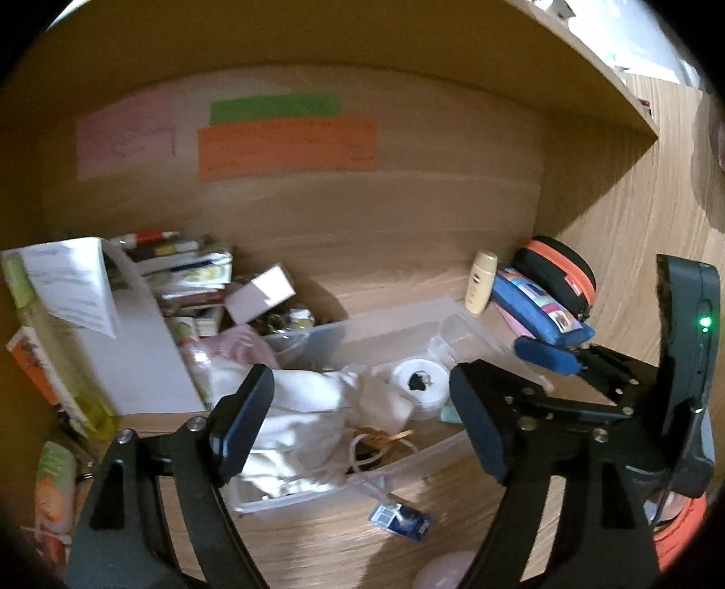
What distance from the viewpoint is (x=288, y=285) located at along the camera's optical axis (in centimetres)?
27.7

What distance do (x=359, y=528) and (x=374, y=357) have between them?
0.649 ft

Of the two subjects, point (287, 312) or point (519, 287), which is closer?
point (287, 312)

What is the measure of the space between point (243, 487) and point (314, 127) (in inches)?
13.31

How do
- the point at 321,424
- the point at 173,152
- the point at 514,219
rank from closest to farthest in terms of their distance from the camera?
the point at 321,424 < the point at 173,152 < the point at 514,219

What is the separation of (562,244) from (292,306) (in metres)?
0.406

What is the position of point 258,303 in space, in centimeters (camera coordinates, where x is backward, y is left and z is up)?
(-27.3, 10.6, -1.1)

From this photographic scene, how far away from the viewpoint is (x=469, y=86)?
28.2 cm

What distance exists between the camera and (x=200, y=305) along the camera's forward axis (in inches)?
8.83

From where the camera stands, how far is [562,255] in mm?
338

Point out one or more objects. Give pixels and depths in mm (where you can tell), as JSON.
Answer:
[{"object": "white round container", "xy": [419, 385], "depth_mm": 255}, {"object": "small blue packet", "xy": [400, 520], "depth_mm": 164}, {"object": "clear plastic bin", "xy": [408, 324]}]

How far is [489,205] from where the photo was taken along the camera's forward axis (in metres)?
0.392

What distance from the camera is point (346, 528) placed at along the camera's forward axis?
6.40 inches

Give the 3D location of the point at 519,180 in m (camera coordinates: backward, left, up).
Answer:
(-0.383, -0.262, 0.188)

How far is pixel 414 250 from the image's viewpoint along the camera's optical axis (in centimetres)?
39.2

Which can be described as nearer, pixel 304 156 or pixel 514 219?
pixel 304 156

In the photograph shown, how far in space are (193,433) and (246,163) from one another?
11.17 inches

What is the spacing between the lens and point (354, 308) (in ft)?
1.330
